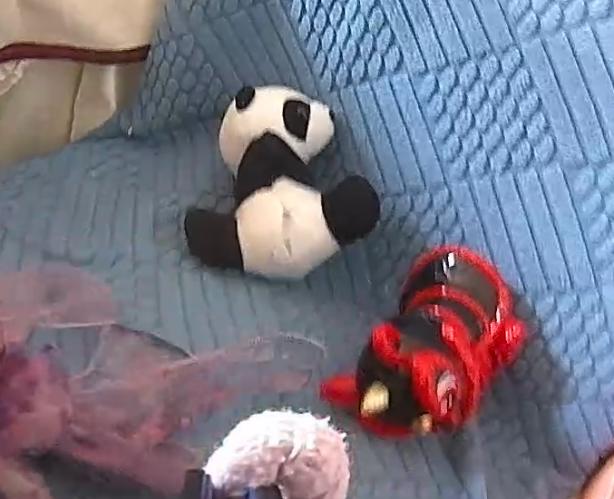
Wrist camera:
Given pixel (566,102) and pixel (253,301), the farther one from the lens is pixel (253,301).
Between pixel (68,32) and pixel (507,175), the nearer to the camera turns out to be pixel (507,175).
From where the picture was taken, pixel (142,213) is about 369 mm away.
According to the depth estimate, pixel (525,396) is 322 mm from the camera.
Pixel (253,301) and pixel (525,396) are 147 mm apart.
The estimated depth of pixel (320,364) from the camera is 318 mm.
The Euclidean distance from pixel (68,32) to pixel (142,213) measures 120 mm.
